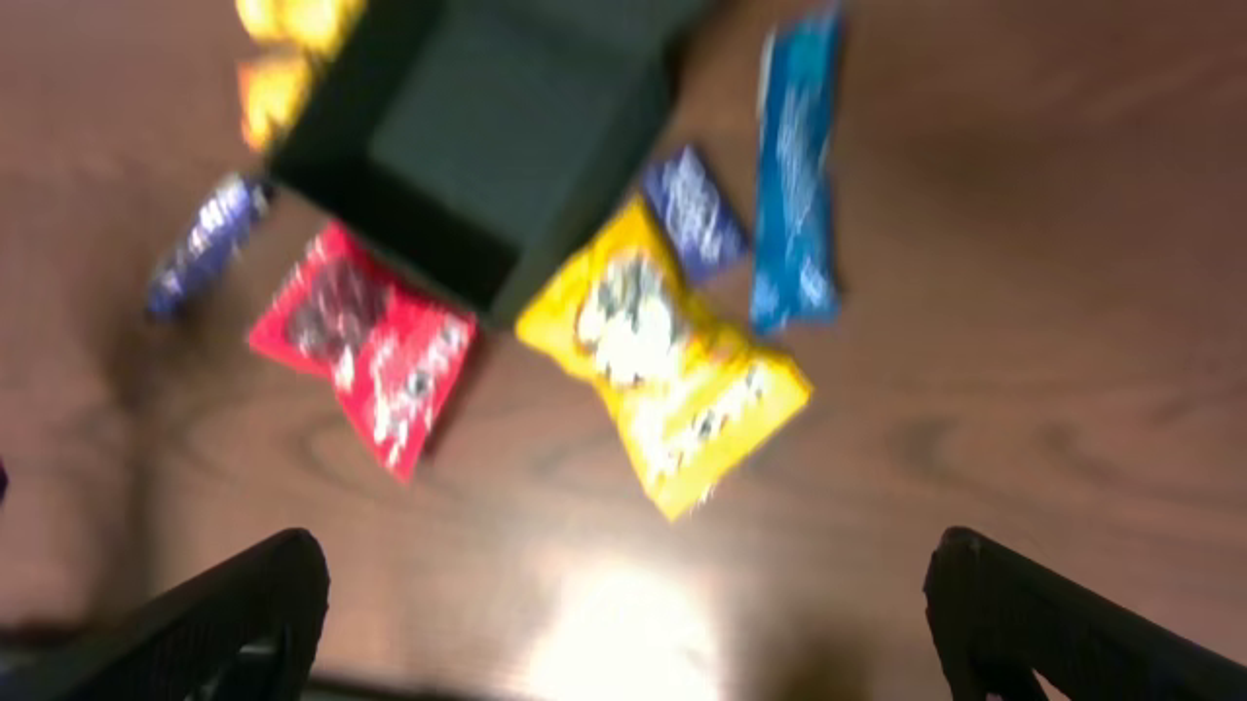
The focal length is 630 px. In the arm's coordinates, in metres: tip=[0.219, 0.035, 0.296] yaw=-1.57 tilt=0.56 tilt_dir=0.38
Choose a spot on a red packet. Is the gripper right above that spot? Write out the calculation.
Red packet: at (347, 328)
Going straight down, the gripper lands at: (731, 448)
Offset right in the image ≈ -0.255 m
Offset up in the image ≈ 0.076 m
Image right, in the arm's axes = (cos(yaw), sin(yaw)) = (cos(-1.57), sin(-1.57)) = (0.001, -1.000)
Image up, in the arm's axes = (-sin(yaw), cos(yaw)) = (1.000, 0.001)
Move = offset right · image right + offset up · image up = -0.255 · (0.001, -1.000) + 0.076 · (1.000, 0.001) = (0.076, 0.255) m
New position = tip + move = (0.219, 0.035) + (0.076, 0.255) = (0.295, 0.290) m
Length of the move = √(0.076² + 0.255²) = 0.266 m
Lined up (within 0.02 m)? 0.266 ≥ 0.02, so no
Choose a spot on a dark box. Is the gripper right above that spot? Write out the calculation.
Dark box: at (482, 119)
Going straight down, the gripper lands at: (731, 448)
Offset right in the image ≈ -0.176 m
Offset up in the image ≈ 0.229 m
Image right, in the arm's axes = (cos(yaw), sin(yaw)) = (cos(-1.57), sin(-1.57)) = (0.001, -1.000)
Image up, in the arm's axes = (-sin(yaw), cos(yaw)) = (1.000, 0.001)
Move = offset right · image right + offset up · image up = -0.176 · (0.001, -1.000) + 0.229 · (1.000, 0.001) = (0.229, 0.176) m
New position = tip + move = (0.219, 0.035) + (0.229, 0.176) = (0.448, 0.211) m
Length of the move = √(0.229² + 0.176²) = 0.289 m
Lined up (within 0.02 m)? 0.289 ≥ 0.02, so no
